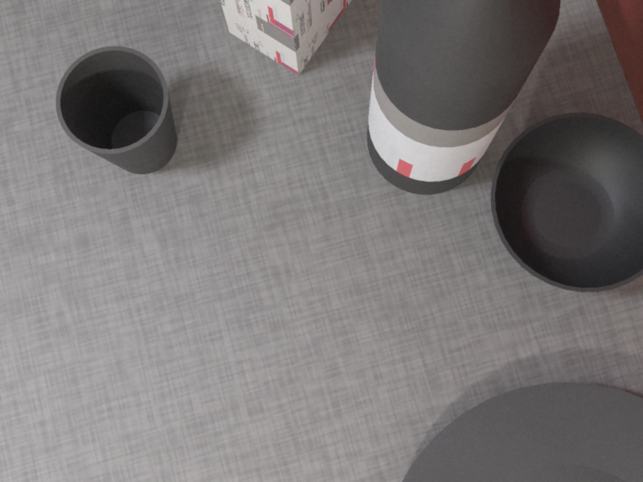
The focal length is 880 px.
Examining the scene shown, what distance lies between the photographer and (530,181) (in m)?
0.645

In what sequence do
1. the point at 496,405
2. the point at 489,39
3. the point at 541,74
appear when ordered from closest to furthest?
1. the point at 489,39
2. the point at 496,405
3. the point at 541,74

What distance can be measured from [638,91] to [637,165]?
0.139 m

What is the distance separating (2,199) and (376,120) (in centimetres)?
29.3

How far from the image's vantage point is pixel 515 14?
397mm

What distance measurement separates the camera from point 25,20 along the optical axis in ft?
2.244

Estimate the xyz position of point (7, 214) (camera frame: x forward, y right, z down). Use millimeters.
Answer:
(655, -235, -20)

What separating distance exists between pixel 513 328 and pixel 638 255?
0.100 meters

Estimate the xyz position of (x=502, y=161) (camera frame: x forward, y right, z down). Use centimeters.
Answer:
(60.7, 12.6, -5.5)

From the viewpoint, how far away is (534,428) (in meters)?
0.608

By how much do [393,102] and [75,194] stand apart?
278 mm

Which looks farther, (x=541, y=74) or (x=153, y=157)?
(x=541, y=74)

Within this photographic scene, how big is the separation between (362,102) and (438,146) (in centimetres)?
14.9

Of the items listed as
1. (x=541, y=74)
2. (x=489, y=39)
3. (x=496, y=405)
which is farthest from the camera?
(x=541, y=74)

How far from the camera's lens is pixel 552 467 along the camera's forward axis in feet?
2.001

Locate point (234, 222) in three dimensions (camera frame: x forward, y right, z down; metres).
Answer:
(0.651, -0.065, -0.013)

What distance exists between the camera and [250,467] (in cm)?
61.8

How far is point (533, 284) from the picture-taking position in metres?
0.638

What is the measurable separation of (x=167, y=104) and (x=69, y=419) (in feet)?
0.780

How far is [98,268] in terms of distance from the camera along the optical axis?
0.646m

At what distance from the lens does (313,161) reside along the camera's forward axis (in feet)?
2.159
